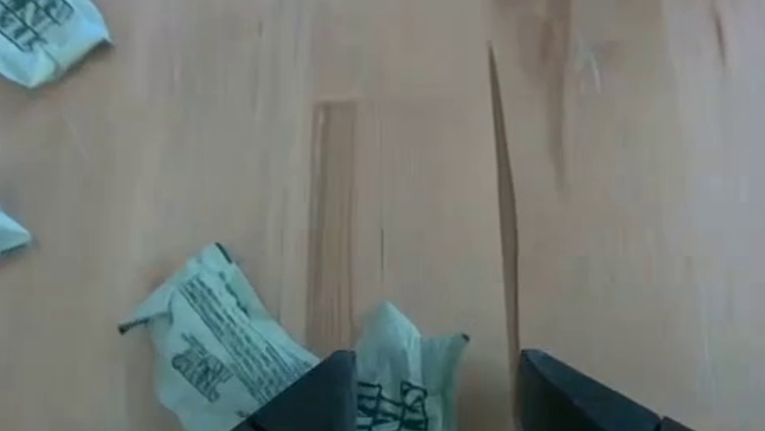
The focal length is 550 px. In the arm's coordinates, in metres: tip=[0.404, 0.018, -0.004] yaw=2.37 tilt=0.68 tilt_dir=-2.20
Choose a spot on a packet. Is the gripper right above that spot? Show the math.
Packet: pixel (417, 366)
Where the gripper would land: (448, 381)
Offset right in the image: about -0.006 m
Offset up in the image: about 0.002 m
Image right, in the arm's axes = (cos(yaw), sin(yaw)) = (cos(2.37), sin(2.37)) = (-0.717, 0.697)
Image up, in the arm's axes = (-sin(yaw), cos(yaw)) = (-0.697, -0.717)
Move = offset right * image right + offset up * image up = -0.006 * (-0.717, 0.697) + 0.002 * (-0.697, -0.717) = (0.003, -0.006) m
New position = tip + move = (0.404, 0.018) + (0.003, -0.006) = (0.407, 0.012) m
Length of the move = sqrt(0.003^2 + (-0.006)^2) = 0.007 m
Lined up (within 0.02 m)? 0.007 < 0.02, so yes
